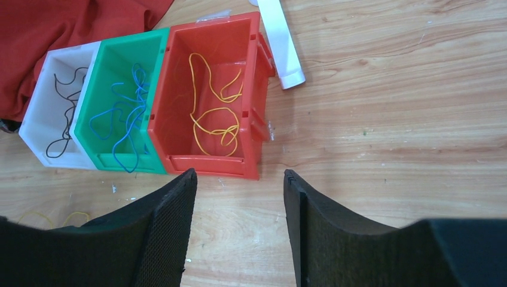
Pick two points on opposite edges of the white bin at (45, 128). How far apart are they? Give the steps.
True size: about 18.4 cm
Edges: (57, 167), (60, 49)
Apparent size = sqrt((60 - 57)^2 + (167 - 49)^2) = 118 px
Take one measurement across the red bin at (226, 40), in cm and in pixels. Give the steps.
True size: about 18.1 cm
Edges: (204, 174), (219, 19)
Apparent size = sqrt((219 - 204)^2 + (174 - 19)^2) = 156 px
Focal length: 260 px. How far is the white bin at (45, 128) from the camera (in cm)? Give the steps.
Depth = focal length * true size / apparent size = 260 * 18.4 / 118 = 40.5 cm
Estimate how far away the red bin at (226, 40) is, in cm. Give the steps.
Depth = focal length * true size / apparent size = 260 * 18.1 / 156 = 30.2 cm
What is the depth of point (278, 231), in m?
0.28
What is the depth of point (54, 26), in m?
0.45
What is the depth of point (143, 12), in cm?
42.5
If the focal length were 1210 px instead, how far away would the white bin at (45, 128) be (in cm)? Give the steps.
Depth = focal length * true size / apparent size = 1210 * 18.4 / 118 = 188.7 cm
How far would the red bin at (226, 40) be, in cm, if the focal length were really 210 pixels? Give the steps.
Depth = focal length * true size / apparent size = 210 * 18.1 / 156 = 24.4 cm
